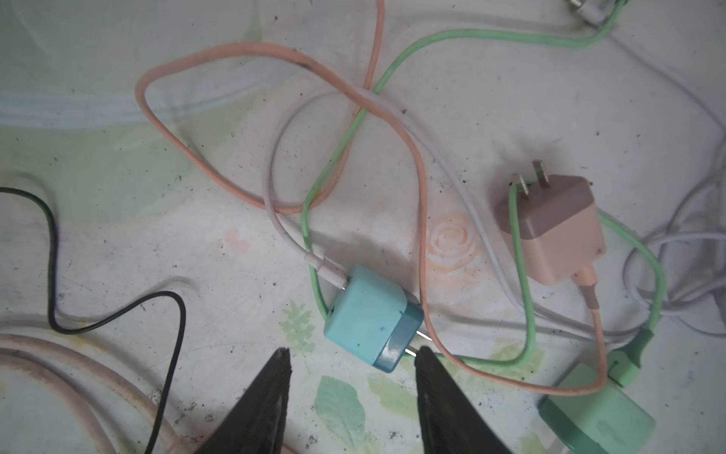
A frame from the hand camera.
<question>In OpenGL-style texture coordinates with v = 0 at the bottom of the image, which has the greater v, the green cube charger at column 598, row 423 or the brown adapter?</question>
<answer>the brown adapter</answer>
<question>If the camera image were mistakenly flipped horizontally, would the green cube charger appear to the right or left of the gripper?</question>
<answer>left</answer>
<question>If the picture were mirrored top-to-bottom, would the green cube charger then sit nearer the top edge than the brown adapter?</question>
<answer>yes</answer>
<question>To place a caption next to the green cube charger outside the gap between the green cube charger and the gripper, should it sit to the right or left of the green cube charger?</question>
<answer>right</answer>
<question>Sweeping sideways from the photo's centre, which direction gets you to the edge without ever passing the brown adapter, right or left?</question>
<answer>left</answer>
